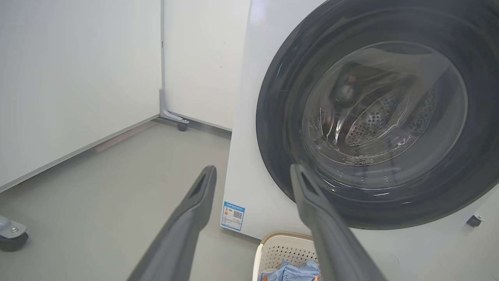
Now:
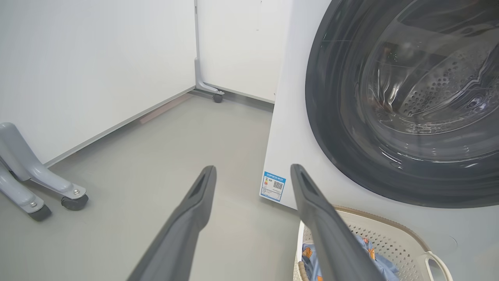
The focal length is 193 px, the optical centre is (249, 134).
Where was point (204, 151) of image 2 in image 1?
[164, 181]
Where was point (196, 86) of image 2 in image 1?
[160, 114]
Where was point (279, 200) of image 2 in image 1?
[239, 229]
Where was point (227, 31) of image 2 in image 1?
[193, 65]
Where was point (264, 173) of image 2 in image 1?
[224, 203]
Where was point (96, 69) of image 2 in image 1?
[50, 96]
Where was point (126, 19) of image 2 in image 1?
[90, 48]
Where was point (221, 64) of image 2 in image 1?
[187, 95]
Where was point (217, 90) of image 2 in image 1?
[182, 119]
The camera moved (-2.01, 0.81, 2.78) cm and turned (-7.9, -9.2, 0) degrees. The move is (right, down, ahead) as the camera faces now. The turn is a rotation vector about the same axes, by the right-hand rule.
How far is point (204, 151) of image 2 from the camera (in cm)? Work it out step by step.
Match in image 1: (164, 181)
Lens distortion: small
Corrected for the turn = (164, 181) rotated by (7.9, 9.2, 0) degrees = (200, 152)
Parallax in x = 200 − 204 = -4 px, too small to triangulate
Depth by eye ≈ 66.9 cm
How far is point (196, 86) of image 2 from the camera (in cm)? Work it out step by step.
Match in image 1: (160, 114)
Lens distortion: small
Corrected for the turn = (160, 114) rotated by (7.9, 9.2, 0) degrees = (194, 88)
Parallax in x = 194 − 196 = -2 px, too small to triangulate
Depth by eye ≈ 98.0 cm
